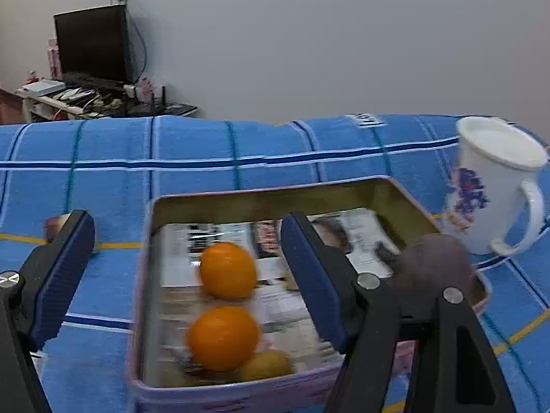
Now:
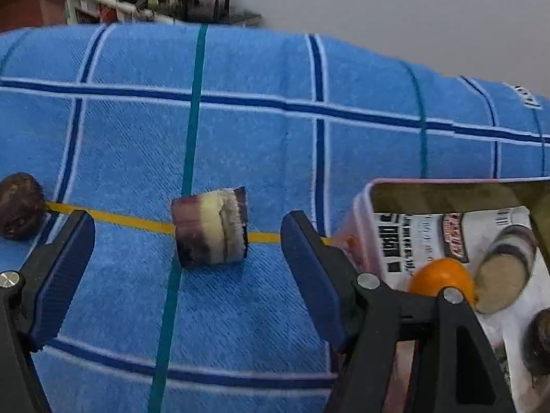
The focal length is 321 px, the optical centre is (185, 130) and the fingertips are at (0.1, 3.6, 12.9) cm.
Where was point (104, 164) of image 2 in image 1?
[20, 208]
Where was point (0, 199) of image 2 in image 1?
out of view
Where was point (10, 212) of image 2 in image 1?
out of view
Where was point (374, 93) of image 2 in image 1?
[193, 148]
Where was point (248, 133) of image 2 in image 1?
[103, 183]
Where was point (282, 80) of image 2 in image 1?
[126, 148]
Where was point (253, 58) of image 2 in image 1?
[108, 138]
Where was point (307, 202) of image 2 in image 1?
[141, 223]
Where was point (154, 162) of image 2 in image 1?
[48, 205]
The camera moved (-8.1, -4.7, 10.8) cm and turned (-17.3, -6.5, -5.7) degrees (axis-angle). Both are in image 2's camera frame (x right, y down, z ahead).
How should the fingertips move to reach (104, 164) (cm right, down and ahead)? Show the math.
Match in image 1: (20, 208)
Lens distortion: too large to triangulate
Depth: about 19.4 cm
Right of the camera = (x - centre x) * depth / focal length = (104 - 185) * 19.4 / 321 = -4.9 cm
Down from the camera = (y - centre y) * depth / focal length = (164 - 130) * 19.4 / 321 = 2.1 cm
From the fingertips = (right, down, depth) - fingertips = (-4.9, 2.1, 19.4) - (0.1, 3.6, 12.9) = (-5.0, -1.5, 6.5) cm
Between the fingers? no
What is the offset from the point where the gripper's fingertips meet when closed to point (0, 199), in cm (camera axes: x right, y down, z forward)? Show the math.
Match in image 1: out of view, so can't triangulate
Depth: about 15.8 cm
Right of the camera: about -10.5 cm
Down from the camera: about 3.9 cm
From the fingertips = (right, down, depth) - fingertips = (-10.5, 3.9, 15.8) - (0.1, 3.6, 12.9) = (-10.6, 0.3, 2.9) cm
Between the fingers? no
